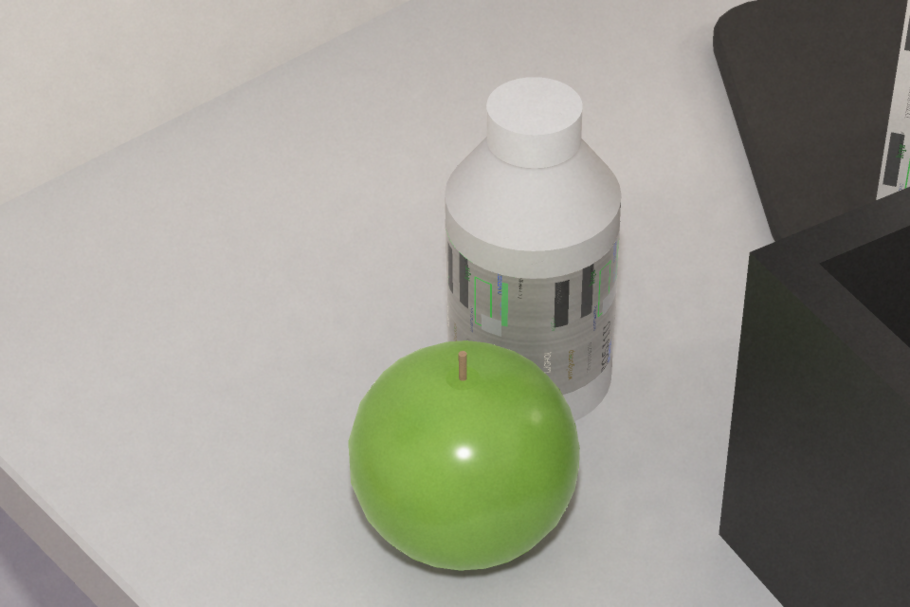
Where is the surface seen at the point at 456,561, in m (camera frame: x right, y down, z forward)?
(0.000, 0.078, 0.640)

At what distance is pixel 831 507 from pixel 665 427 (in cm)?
11.4

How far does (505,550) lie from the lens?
0.639 meters

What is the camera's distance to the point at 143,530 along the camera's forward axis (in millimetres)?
681

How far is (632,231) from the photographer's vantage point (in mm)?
788

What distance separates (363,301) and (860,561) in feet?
0.758

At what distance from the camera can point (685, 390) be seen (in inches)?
28.56

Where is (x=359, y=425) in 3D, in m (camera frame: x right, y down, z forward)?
(-0.029, 0.037, 0.645)

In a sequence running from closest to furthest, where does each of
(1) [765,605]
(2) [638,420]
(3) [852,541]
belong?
(3) [852,541] → (1) [765,605] → (2) [638,420]

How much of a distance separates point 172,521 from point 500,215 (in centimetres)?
14.7

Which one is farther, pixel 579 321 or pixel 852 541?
pixel 579 321

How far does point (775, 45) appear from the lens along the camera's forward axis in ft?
2.817

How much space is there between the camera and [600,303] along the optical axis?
27.04 inches

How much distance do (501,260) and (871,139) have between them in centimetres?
21.4

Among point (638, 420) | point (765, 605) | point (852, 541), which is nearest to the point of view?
point (852, 541)

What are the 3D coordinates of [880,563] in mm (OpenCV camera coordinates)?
(120, 73, 592)

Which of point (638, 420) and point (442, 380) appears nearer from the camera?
point (442, 380)

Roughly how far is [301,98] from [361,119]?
29mm

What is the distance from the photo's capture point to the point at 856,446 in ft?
1.907

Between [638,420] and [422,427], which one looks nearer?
[422,427]

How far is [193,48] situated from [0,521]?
224 millimetres

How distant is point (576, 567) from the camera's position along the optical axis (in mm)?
667

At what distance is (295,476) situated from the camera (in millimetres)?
698
